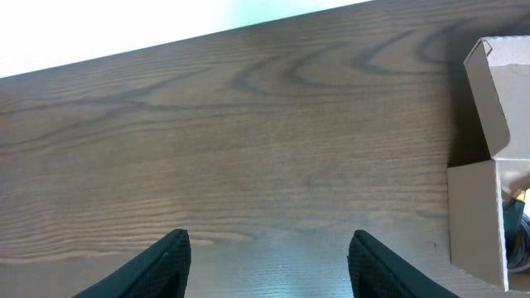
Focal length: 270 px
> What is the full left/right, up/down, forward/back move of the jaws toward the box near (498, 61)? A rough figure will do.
Right by 0.28 meters, then up by 0.03 meters, then forward by 0.27 meters.
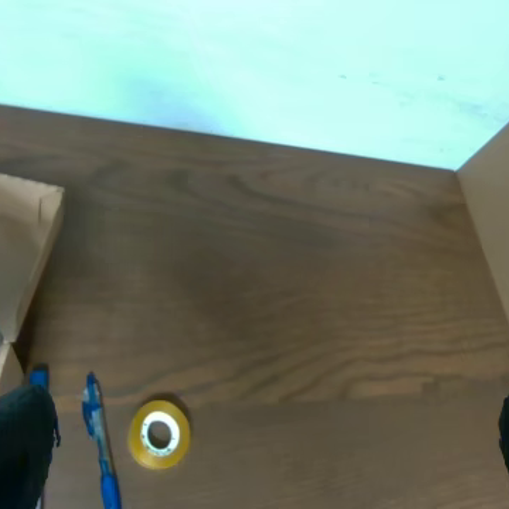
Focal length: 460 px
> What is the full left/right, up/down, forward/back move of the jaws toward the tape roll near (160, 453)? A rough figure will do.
Left by 0.10 meters, then down by 0.26 meters, then forward by 0.22 meters.
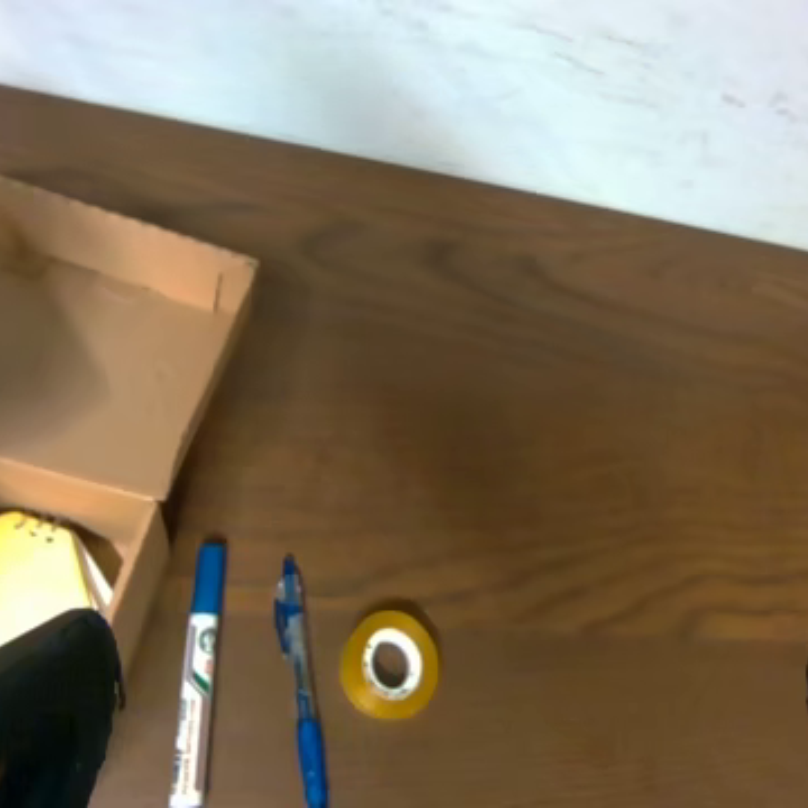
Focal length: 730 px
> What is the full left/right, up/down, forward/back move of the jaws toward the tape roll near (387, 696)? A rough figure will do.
Left by 0.04 meters, then down by 0.24 meters, then forward by 0.22 meters.
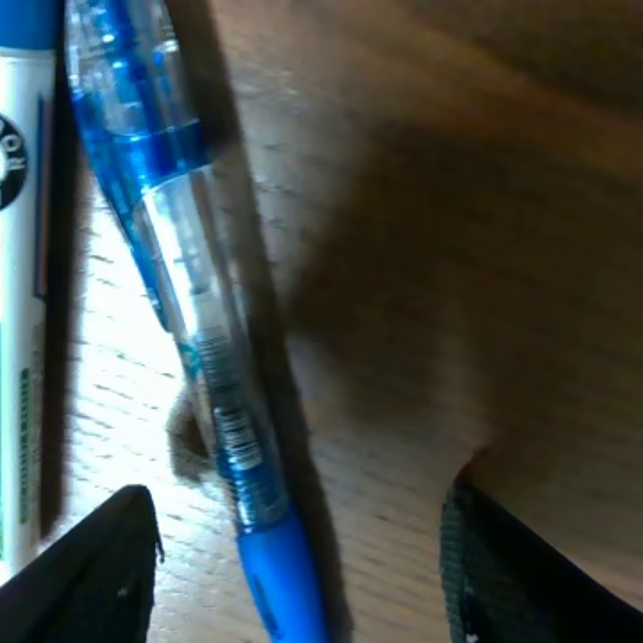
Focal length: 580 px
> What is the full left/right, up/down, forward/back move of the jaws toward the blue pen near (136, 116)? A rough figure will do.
Left by 0.02 meters, then up by 0.06 meters, then back by 0.00 meters.
